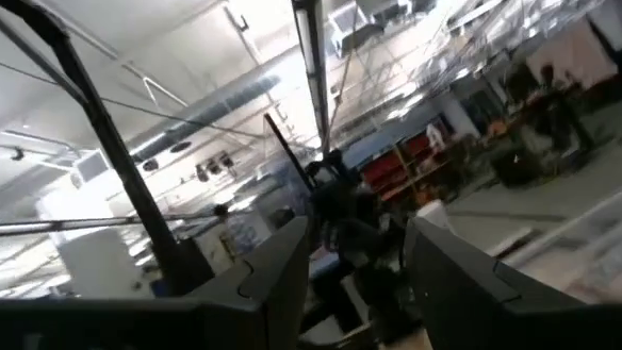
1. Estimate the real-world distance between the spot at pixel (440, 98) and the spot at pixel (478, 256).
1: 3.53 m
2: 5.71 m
2: 5.71 m
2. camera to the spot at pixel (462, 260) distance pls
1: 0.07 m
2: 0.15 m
1: 0.07 m
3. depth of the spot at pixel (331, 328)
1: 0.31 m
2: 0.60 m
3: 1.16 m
3: 1.16 m
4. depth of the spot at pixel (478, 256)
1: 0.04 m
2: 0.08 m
2: 0.08 m
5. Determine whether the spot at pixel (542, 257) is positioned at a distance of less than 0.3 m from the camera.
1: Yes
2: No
2: No
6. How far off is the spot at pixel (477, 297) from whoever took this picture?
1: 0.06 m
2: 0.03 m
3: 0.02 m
1: 0.06 m
